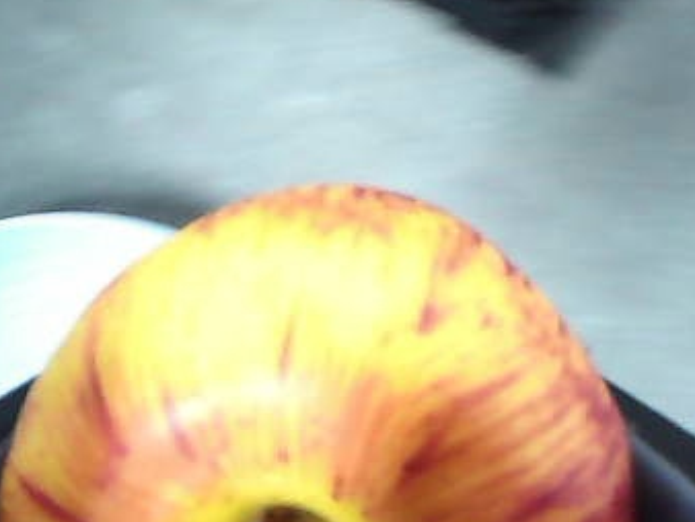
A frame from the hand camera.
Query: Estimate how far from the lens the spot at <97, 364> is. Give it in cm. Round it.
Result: 9 centimetres
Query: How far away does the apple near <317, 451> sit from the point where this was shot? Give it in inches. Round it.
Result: 3 inches
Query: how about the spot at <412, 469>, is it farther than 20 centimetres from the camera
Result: No
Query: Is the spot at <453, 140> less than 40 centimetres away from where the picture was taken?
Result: Yes
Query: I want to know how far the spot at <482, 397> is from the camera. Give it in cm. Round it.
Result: 9 centimetres
